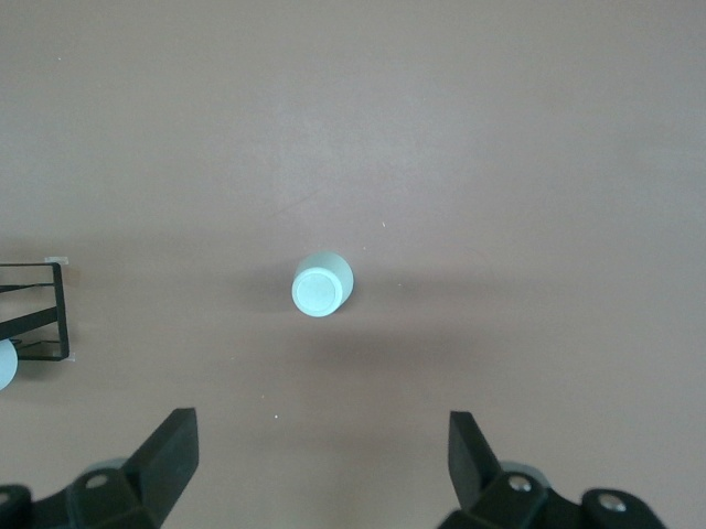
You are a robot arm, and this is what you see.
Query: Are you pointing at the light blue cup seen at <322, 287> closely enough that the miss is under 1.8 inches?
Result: yep
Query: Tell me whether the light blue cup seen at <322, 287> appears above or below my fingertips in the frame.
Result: above
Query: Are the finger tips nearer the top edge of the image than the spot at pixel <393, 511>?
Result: yep
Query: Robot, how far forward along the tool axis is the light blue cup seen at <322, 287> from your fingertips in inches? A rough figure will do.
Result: 12 inches
